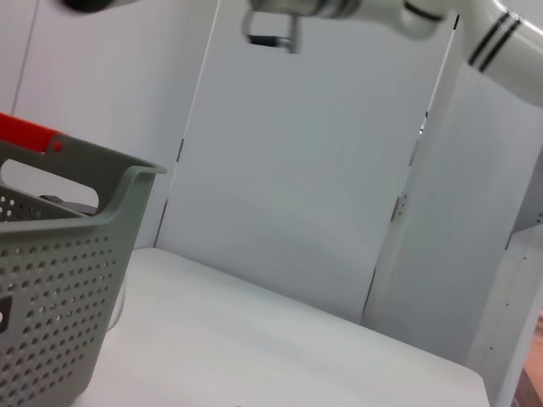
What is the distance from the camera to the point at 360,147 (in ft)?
2.895

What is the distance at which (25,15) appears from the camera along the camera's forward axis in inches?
21.56

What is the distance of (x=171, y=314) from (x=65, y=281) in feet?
1.108

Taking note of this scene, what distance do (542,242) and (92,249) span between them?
1.582m

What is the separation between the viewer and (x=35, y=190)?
662mm

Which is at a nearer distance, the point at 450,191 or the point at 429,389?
the point at 429,389

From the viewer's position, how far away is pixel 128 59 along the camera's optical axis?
2.416ft

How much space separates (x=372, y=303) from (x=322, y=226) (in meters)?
0.164

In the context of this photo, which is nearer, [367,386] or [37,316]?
[37,316]

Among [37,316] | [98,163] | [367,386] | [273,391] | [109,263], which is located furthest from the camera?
[367,386]

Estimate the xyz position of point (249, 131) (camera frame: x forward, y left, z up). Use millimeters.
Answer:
(922, 29, 136)

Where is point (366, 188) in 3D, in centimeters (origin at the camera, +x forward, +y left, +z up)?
(88.3, -17.1, 3.1)

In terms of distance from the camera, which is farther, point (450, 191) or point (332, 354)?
point (450, 191)

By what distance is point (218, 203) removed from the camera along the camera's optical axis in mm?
941

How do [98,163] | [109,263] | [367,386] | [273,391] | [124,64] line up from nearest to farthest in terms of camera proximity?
1. [109,263]
2. [98,163]
3. [273,391]
4. [367,386]
5. [124,64]

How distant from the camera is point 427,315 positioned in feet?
2.988

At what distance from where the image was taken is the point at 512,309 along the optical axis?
1624mm

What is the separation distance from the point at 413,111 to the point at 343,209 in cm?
19.9

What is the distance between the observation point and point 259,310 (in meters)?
0.770

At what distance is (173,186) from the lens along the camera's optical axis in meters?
0.959

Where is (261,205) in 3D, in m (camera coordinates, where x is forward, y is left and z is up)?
(0.923, 0.008, 0.003)

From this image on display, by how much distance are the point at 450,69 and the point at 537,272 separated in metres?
1.013

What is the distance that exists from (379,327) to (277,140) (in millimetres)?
379
